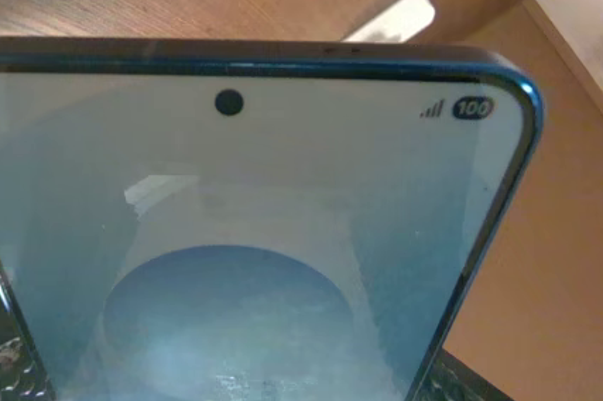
Distance from the fingertips to the phone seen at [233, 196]: 46mm.
